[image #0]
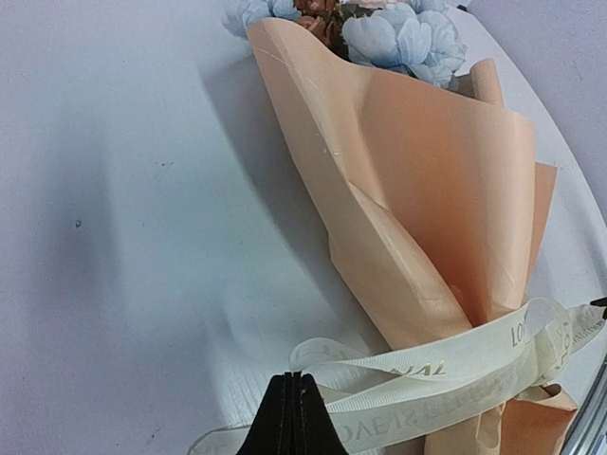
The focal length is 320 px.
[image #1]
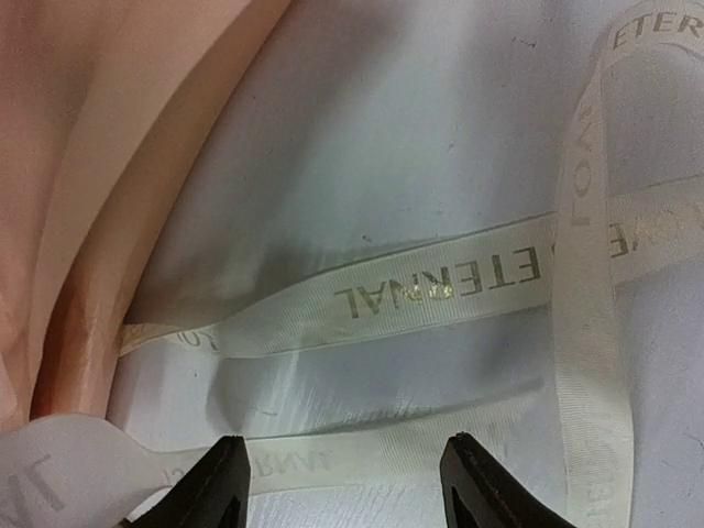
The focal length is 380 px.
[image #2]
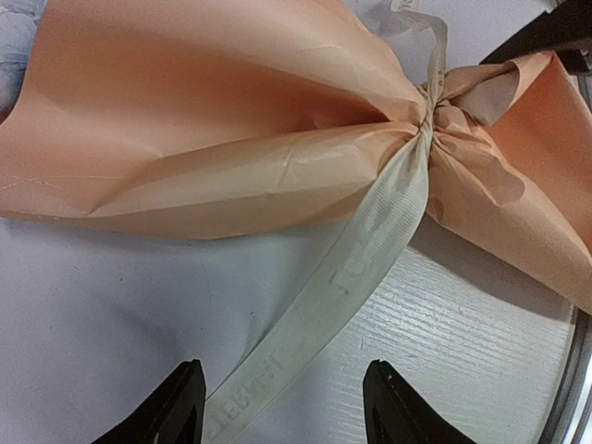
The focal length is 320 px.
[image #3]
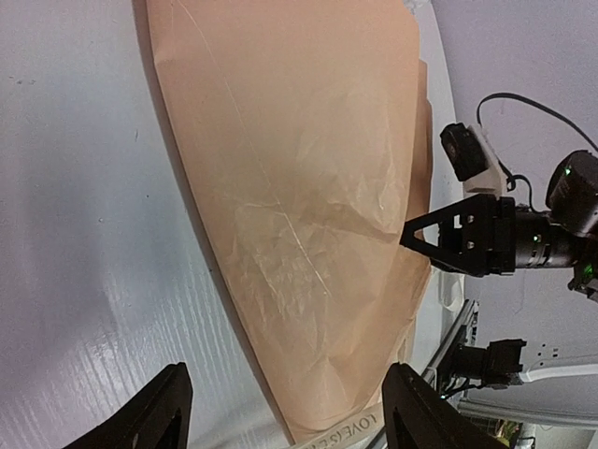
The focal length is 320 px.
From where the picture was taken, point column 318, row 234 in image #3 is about 6.4 in away.
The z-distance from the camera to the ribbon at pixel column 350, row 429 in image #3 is 7.9 in.
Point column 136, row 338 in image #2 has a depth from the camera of 5.6 in.
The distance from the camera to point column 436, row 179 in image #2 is 4.7 in.
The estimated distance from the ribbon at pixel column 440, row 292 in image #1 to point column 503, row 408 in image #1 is 1.6 in.
